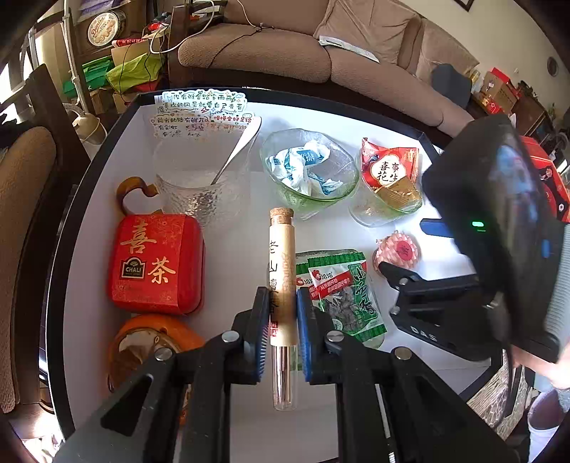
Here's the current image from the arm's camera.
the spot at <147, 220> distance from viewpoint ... 149 millimeters
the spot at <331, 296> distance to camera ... 186 millimeters
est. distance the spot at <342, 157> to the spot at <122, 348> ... 262 millimeters
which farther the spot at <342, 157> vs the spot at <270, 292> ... the spot at <342, 157>
